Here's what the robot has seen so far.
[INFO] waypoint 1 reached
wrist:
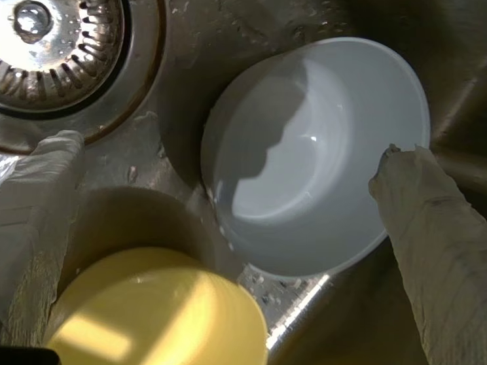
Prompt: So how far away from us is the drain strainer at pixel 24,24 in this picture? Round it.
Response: approximately 18 cm

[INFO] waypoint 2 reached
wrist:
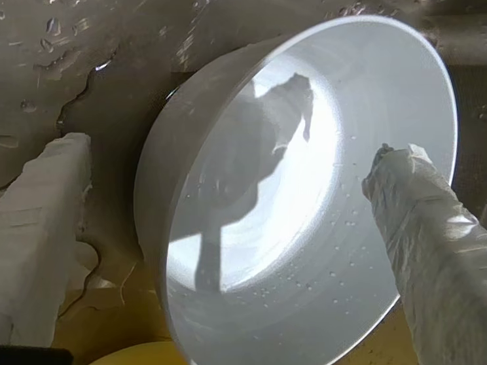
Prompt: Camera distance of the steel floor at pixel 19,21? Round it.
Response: approximately 11 cm

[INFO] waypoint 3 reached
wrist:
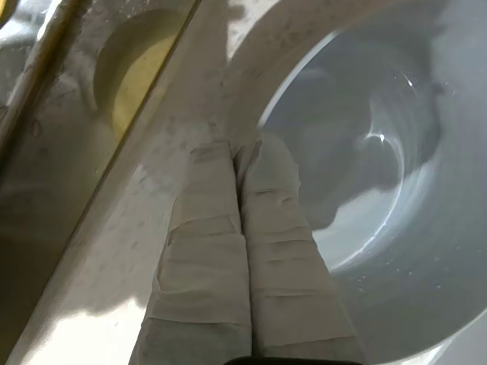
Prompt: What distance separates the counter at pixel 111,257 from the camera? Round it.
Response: approximately 17 cm

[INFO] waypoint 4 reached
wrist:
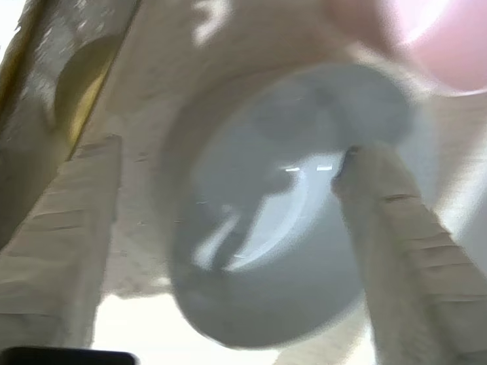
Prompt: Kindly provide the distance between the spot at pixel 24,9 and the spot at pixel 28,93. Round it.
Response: approximately 6 cm

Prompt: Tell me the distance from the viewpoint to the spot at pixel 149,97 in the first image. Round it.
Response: approximately 21 cm

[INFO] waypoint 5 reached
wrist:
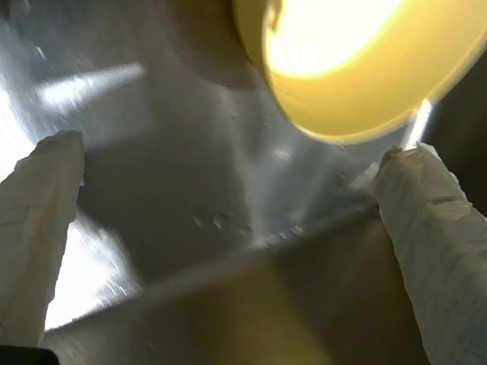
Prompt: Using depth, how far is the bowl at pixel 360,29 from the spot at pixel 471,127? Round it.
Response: approximately 12 cm

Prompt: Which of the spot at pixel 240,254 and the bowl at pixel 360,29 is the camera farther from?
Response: the spot at pixel 240,254

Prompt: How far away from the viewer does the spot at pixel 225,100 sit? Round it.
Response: approximately 21 cm

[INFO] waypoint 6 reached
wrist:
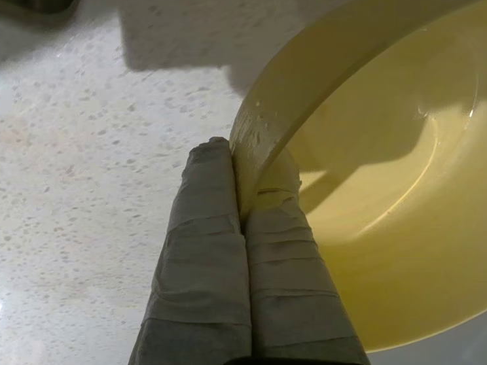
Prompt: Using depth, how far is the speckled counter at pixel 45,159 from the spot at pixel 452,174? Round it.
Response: approximately 19 cm

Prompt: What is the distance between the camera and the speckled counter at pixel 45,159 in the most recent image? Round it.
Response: approximately 21 cm

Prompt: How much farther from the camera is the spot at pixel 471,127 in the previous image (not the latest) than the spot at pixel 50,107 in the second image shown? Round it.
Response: 16 cm

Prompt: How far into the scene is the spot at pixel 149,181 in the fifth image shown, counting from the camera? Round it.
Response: approximately 21 cm

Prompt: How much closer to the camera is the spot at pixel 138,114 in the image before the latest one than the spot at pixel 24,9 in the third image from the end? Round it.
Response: 11 cm

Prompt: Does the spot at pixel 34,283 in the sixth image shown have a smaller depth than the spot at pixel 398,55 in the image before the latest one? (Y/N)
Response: N

